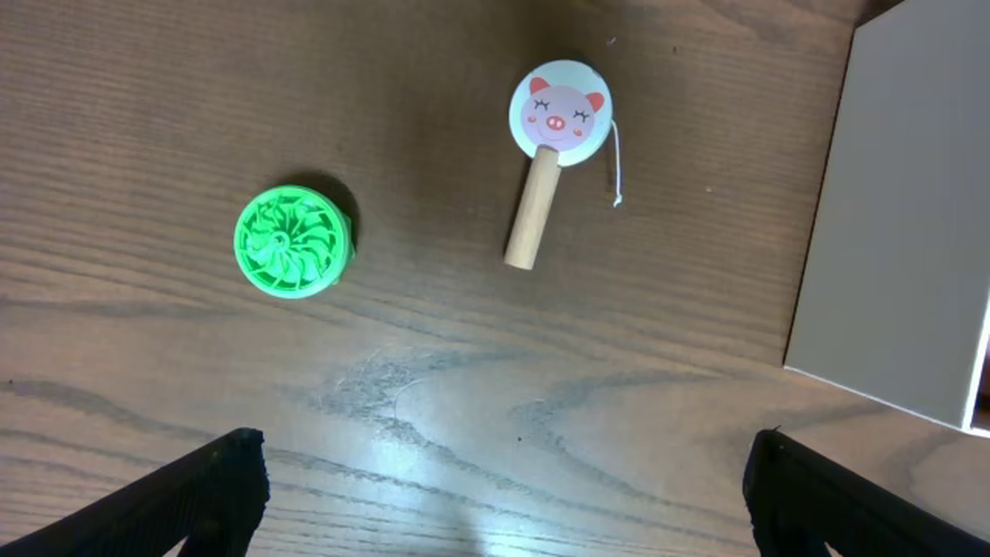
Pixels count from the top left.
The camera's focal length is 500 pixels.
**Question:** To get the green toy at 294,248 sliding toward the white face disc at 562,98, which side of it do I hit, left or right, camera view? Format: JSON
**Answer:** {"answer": "left"}

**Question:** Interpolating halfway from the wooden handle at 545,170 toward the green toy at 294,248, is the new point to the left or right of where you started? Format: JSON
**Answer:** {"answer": "left"}

